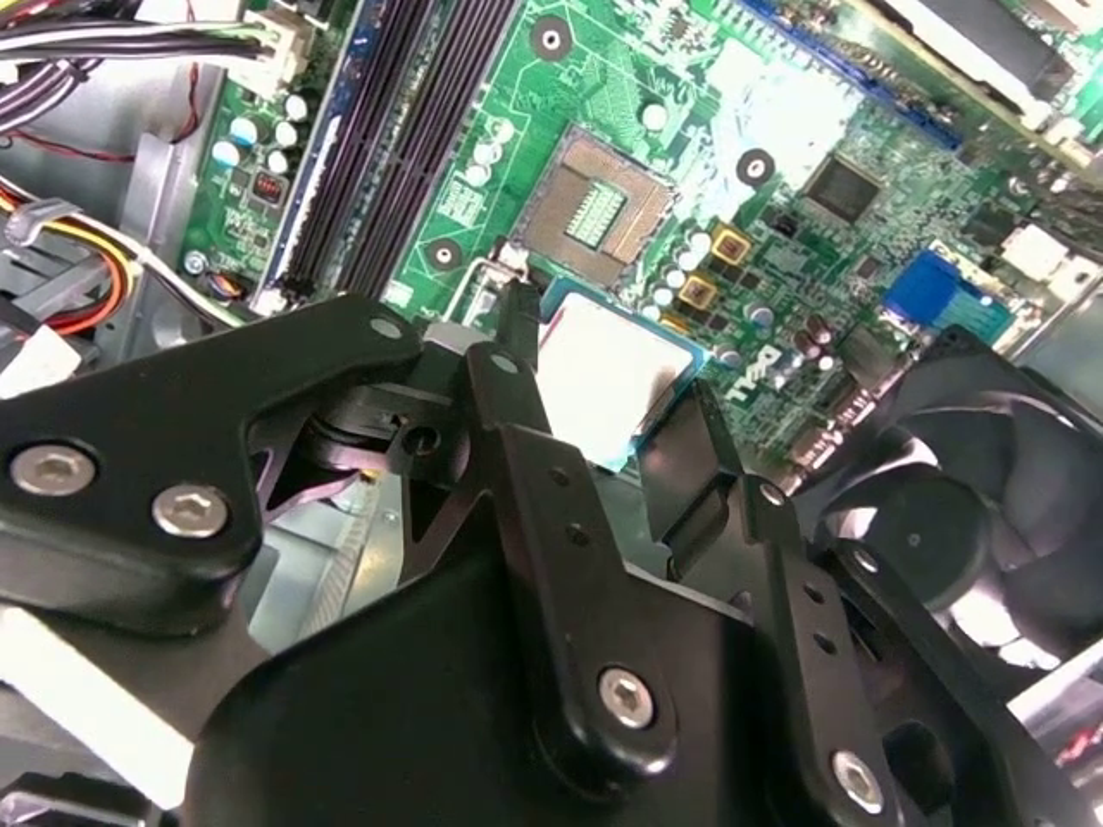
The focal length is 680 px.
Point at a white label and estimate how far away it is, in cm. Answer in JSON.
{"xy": [755, 371], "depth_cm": 25.7}
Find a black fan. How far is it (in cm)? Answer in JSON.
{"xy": [971, 481], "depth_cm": 17.3}
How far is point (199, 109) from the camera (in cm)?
21.6
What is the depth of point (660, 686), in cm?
6.6
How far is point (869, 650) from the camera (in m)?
0.106
